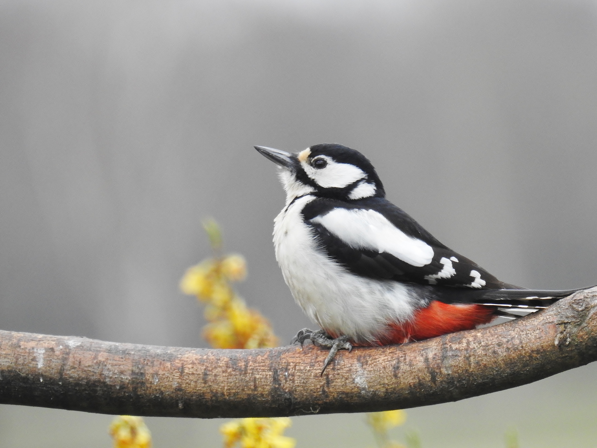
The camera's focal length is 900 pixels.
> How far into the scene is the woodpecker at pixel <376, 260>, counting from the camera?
49.7 centimetres
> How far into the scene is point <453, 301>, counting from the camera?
48.7 centimetres
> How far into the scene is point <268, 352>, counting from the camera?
48.5 centimetres
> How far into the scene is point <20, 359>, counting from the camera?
47.5 centimetres
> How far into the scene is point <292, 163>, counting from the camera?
59.8 centimetres
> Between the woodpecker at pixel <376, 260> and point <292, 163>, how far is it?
12.6 centimetres
